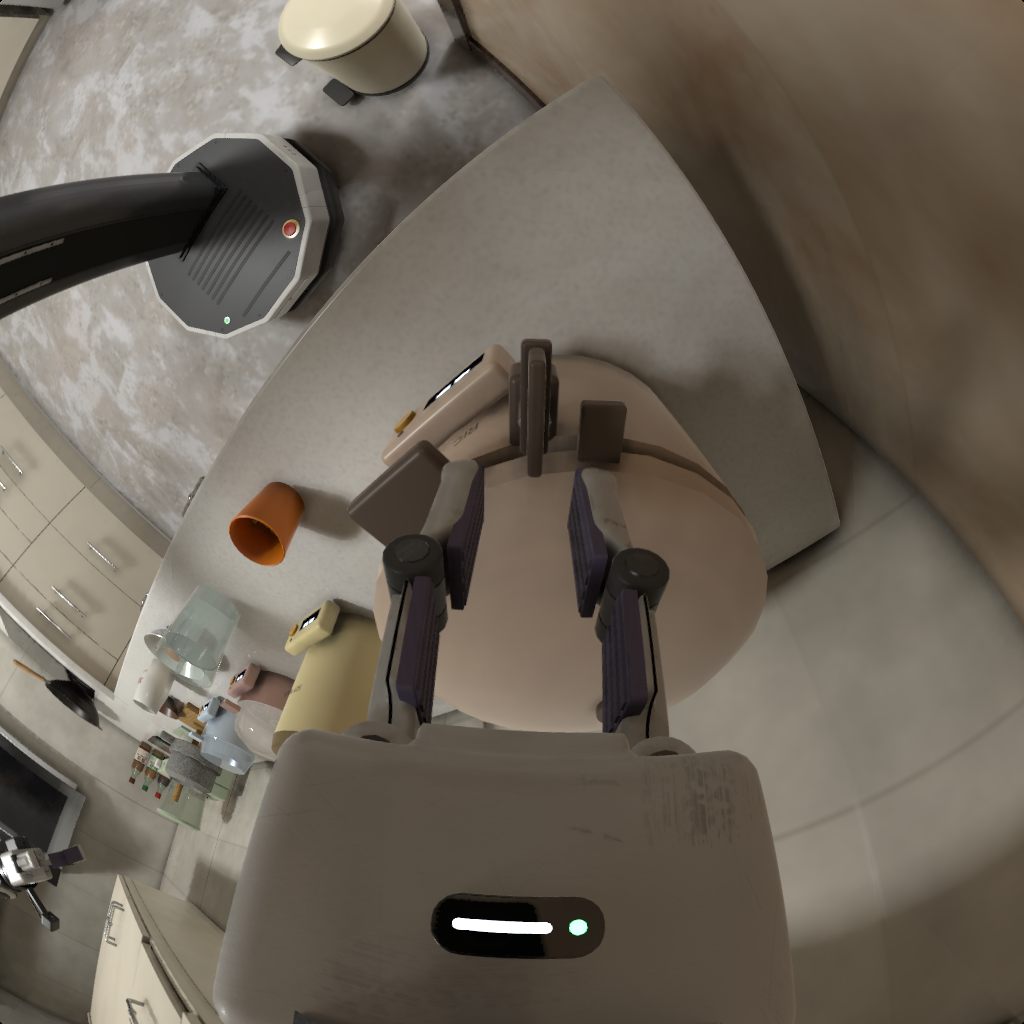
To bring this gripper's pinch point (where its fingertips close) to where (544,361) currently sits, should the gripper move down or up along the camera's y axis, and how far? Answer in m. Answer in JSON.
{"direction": "up", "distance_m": 0.054}

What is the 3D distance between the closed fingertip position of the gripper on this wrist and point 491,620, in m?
0.102

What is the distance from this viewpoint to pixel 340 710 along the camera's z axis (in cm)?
44.9

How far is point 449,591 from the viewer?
12.4cm

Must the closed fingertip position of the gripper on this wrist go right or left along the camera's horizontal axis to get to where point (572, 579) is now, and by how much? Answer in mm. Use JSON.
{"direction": "right", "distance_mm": 24}

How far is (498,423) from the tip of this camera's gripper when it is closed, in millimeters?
126

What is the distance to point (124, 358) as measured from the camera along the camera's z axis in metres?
1.158

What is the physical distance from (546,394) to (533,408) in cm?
1.9

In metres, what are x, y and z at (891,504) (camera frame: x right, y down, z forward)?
(0.485, -0.010, 0.408)

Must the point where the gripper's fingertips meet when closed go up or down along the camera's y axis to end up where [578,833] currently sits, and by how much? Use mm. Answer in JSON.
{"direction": "down", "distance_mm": 36}

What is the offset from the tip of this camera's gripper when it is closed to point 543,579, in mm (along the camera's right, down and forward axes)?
(10, 29, 66)

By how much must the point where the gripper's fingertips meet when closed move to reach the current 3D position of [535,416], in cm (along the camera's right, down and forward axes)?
(0.4, -3.7, 1.7)

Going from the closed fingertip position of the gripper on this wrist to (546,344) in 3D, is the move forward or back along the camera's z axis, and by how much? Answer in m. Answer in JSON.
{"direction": "forward", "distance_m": 0.019}

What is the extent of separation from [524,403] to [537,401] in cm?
2.1

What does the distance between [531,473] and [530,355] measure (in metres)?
0.045

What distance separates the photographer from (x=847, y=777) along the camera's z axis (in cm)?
27.5

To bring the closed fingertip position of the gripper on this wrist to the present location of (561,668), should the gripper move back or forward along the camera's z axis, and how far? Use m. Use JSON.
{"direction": "forward", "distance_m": 0.106}

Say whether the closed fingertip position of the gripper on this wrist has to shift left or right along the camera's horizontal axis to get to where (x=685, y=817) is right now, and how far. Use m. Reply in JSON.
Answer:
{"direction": "right", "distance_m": 0.017}

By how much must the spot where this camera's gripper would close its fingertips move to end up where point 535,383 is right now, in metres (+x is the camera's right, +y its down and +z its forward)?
(0.003, -0.047, 0.010)

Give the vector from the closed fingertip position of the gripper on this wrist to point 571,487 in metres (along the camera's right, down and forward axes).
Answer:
(0.022, -0.013, 0.055)
